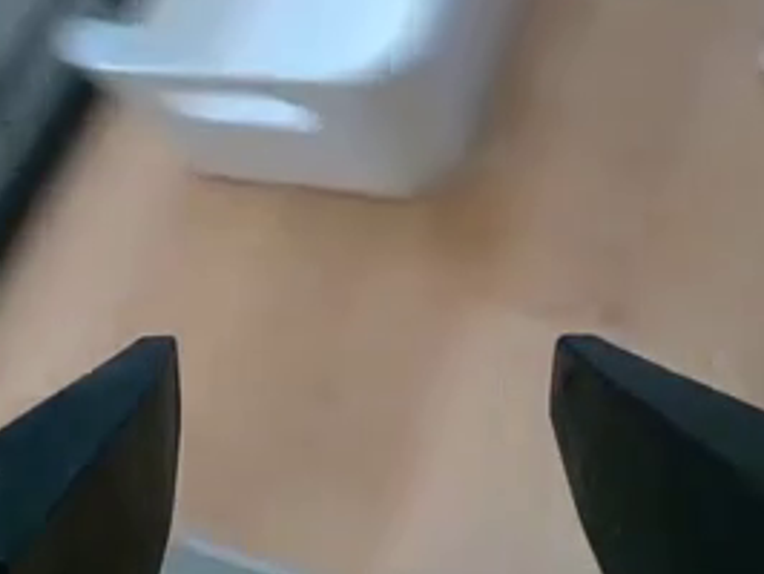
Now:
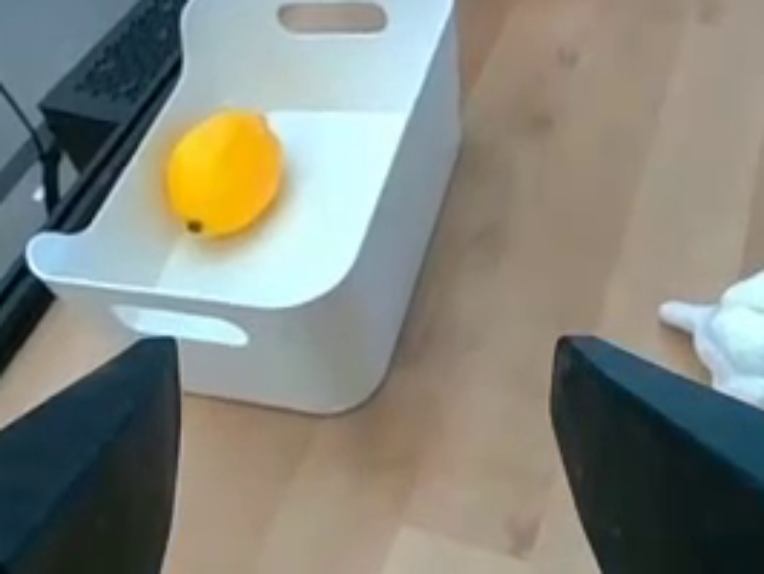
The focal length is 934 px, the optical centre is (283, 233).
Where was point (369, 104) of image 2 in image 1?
out of view
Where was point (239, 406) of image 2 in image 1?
[308, 191]
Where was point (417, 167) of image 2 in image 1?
out of view
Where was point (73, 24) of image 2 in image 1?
out of view
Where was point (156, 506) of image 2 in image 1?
on the gripper
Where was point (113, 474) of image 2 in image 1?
on the gripper
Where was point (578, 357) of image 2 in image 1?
on the gripper
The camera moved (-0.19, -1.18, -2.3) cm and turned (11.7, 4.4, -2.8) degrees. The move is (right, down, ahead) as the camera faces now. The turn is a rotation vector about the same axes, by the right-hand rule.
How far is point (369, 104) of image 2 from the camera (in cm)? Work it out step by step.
In image 1: out of view, so can't triangulate
Depth ≈ 48.2 cm
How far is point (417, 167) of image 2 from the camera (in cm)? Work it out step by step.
In image 1: out of view, so can't triangulate
Depth ≈ 38.5 cm
